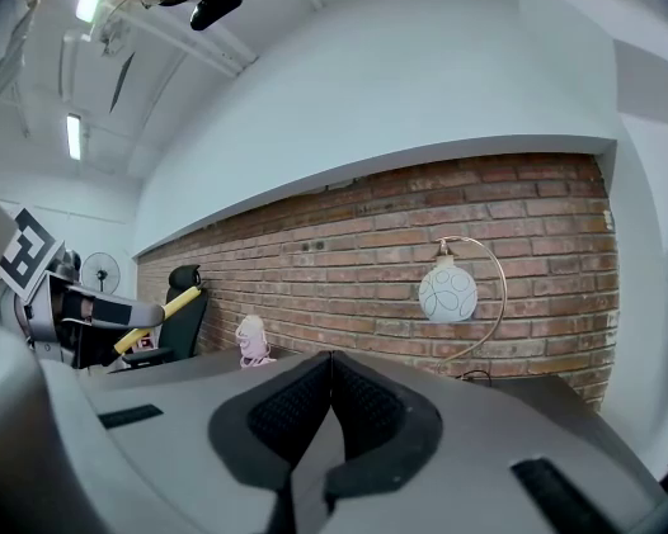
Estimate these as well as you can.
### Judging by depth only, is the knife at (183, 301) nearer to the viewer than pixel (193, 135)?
Yep

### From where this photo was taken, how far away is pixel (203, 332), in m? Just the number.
1.163

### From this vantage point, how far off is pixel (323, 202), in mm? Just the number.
745

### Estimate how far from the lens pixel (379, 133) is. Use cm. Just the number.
49.4

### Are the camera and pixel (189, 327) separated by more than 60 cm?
Yep

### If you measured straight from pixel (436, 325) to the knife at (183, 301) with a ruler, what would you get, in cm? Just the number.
60.3

